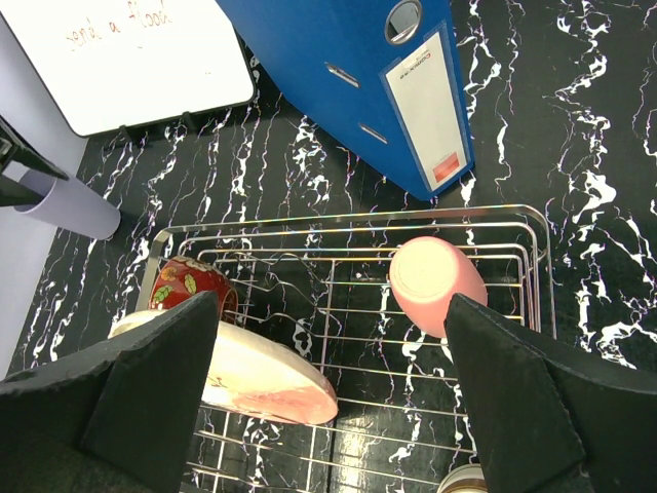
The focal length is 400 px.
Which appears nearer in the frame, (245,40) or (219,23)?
(245,40)

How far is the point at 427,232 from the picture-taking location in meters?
0.45

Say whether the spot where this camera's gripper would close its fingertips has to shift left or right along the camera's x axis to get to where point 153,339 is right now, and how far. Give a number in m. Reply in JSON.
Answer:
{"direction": "left", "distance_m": 0.043}

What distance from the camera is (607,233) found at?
379 millimetres

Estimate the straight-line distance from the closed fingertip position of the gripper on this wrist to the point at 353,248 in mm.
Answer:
333

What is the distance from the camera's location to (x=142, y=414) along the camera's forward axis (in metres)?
0.09

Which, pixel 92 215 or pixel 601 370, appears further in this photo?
pixel 92 215

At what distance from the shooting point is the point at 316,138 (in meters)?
0.56

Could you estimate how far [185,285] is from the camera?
40.1cm

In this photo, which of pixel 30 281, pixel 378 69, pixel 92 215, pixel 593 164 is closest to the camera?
pixel 378 69

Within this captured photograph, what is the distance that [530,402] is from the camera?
0.08 m

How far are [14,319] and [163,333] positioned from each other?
769 millimetres

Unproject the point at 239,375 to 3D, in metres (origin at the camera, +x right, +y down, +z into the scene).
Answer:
(-0.082, 0.109, 0.353)

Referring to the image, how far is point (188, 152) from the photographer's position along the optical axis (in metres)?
0.66

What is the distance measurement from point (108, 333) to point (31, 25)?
1.682 ft

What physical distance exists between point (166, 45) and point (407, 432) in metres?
0.61

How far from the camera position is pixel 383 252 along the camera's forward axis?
0.46 meters

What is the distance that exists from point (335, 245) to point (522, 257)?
0.681ft

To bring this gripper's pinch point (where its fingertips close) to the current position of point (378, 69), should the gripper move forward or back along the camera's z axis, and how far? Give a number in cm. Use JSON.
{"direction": "forward", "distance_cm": 13.1}

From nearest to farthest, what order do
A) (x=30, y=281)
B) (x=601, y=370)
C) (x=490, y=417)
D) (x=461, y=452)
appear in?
(x=601, y=370) → (x=490, y=417) → (x=461, y=452) → (x=30, y=281)

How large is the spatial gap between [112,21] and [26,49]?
0.20 m

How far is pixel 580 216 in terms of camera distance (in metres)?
0.39

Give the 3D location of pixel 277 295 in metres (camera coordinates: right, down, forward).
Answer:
(-0.068, 0.055, 0.500)

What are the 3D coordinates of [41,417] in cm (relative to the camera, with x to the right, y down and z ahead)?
(-4.6, 2.6, 6.2)

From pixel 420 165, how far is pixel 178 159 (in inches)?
17.18

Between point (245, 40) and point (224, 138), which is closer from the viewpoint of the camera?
point (245, 40)

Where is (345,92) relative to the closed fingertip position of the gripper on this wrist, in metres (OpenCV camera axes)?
(0.013, -0.156, 0.198)
